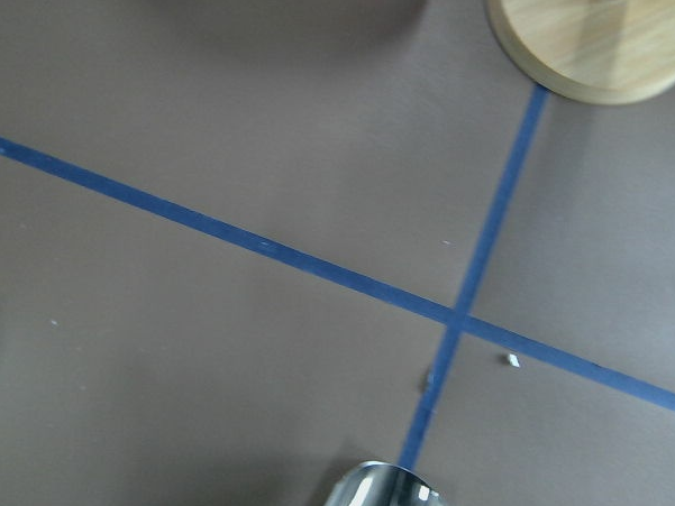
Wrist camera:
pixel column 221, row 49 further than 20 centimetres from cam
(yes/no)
yes

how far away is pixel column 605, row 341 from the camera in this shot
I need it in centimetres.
30.6 centimetres

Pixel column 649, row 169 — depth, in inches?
12.6 inches

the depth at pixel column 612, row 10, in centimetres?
31.5 centimetres

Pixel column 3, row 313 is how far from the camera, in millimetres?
292 millimetres

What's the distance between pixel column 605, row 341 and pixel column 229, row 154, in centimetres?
24.9 centimetres

